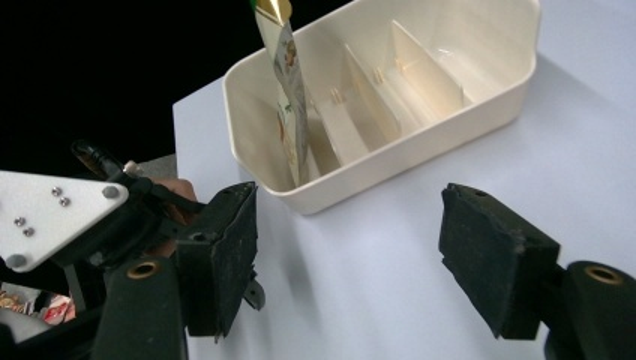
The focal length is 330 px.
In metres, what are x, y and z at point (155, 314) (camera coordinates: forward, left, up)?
(0.055, 0.027, -0.023)

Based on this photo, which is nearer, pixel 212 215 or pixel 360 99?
pixel 212 215

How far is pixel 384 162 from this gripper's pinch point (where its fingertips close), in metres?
0.15

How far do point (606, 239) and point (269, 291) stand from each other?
0.784ft

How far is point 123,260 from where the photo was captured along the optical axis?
220 mm

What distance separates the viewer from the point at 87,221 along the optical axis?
0.17 meters

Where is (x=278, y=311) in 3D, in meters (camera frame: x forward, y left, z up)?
(0.259, 0.031, -0.105)

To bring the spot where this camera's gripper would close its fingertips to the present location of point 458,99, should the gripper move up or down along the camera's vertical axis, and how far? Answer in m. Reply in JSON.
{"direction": "up", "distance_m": 0.068}

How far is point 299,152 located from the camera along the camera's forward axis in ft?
0.81

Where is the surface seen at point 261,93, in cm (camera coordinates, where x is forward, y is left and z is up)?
(33.6, 5.7, 8.9)

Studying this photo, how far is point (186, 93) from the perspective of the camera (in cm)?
117.7

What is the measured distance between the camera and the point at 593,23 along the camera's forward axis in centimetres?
30.0

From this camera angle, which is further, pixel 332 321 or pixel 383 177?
pixel 383 177

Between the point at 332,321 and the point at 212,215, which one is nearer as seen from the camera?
the point at 212,215

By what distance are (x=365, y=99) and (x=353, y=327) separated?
0.709 ft

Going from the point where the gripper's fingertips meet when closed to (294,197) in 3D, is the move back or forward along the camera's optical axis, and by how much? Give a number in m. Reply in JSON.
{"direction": "forward", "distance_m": 0.144}

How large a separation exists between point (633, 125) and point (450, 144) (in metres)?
0.12

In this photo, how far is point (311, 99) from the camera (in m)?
0.35

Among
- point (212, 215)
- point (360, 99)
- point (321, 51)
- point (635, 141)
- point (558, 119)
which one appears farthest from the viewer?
point (360, 99)

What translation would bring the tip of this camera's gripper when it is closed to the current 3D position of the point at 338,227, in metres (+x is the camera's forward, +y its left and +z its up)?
(0.168, -0.009, -0.034)

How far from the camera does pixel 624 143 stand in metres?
0.23

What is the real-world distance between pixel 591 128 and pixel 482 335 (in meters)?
0.18

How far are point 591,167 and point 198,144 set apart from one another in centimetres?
39.8

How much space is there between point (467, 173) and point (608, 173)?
0.292 feet

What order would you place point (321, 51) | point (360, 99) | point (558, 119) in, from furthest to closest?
point (360, 99) → point (321, 51) → point (558, 119)

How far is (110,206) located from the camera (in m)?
0.17

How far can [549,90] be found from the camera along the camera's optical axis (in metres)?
0.28
